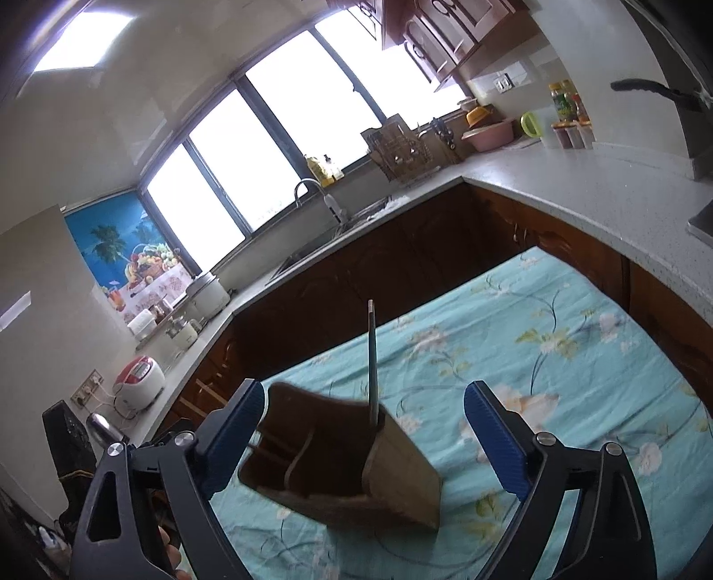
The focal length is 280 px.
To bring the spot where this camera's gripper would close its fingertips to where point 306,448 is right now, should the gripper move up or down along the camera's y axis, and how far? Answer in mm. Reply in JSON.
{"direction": "down", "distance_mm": 78}

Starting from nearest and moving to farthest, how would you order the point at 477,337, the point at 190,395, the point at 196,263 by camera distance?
the point at 477,337 → the point at 190,395 → the point at 196,263

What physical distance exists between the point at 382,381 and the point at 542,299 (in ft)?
0.896

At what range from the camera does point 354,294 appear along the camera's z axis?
1374mm

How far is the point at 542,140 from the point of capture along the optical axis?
72.3 centimetres

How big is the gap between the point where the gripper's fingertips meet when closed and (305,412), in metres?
0.105

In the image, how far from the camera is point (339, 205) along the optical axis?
5.507ft

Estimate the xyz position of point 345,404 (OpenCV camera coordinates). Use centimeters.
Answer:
(-1.2, 7.2, 19.3)

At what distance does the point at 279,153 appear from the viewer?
168.4 cm

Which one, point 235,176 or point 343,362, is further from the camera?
point 235,176

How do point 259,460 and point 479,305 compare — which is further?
point 479,305

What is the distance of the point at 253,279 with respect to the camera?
2.020 meters

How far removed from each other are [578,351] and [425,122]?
5.921 ft

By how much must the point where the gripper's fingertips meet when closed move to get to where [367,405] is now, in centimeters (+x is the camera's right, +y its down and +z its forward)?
(0.3, 3.5, 5.9)

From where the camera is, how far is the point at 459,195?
1.081 meters

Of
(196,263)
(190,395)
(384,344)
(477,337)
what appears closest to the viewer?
(477,337)

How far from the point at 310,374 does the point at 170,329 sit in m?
1.419

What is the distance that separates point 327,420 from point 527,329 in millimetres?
283

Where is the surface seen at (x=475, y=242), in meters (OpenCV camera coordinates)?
(0.530, -0.296, 1.191)

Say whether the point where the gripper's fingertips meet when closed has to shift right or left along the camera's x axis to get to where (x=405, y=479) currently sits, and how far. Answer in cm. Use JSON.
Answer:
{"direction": "right", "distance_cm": 3.2}

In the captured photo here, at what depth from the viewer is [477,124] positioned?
1.204 meters

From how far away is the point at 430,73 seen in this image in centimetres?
111.9

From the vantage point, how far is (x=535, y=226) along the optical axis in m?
0.599

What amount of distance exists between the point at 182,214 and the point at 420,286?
2039mm

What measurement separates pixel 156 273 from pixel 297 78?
182.0 centimetres

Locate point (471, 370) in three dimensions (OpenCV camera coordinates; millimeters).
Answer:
(142, 83, 332)
